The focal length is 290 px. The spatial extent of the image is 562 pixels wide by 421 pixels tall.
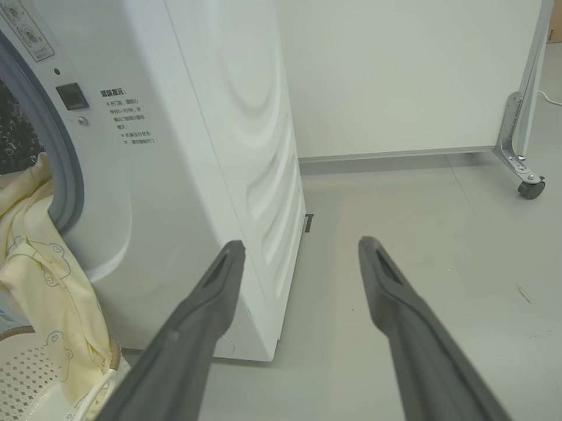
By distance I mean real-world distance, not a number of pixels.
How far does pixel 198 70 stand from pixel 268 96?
207 millimetres

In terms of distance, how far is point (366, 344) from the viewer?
469 millimetres

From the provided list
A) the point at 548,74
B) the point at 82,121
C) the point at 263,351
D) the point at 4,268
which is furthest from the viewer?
the point at 548,74

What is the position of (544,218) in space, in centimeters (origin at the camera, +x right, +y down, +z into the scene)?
(60.2, 2.0, 60.7)

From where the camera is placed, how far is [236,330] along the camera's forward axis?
16.31 inches

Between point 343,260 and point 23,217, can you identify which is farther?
point 343,260

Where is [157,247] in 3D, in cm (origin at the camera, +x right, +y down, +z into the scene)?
(-13.4, 4.1, 32.7)

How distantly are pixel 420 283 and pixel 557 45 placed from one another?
74.55 inches

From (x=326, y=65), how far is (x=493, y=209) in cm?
52.8

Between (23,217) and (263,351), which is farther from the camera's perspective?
(263,351)

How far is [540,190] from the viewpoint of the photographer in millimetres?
648

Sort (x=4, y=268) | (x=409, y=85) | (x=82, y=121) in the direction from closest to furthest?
(x=82, y=121) → (x=4, y=268) → (x=409, y=85)

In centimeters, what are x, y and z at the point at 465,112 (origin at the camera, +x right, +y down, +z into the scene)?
(47.7, -25.4, 70.9)

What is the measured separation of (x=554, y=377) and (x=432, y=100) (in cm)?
61.2

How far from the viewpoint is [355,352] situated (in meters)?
0.47

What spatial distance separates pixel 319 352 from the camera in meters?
0.48

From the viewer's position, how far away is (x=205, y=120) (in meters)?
0.28

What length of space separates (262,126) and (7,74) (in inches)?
10.66

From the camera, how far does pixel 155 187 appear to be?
0.895 feet

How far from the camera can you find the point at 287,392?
0.44 meters

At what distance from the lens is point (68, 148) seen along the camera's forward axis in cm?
29.0

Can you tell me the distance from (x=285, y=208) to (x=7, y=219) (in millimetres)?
393

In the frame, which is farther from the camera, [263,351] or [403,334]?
[263,351]
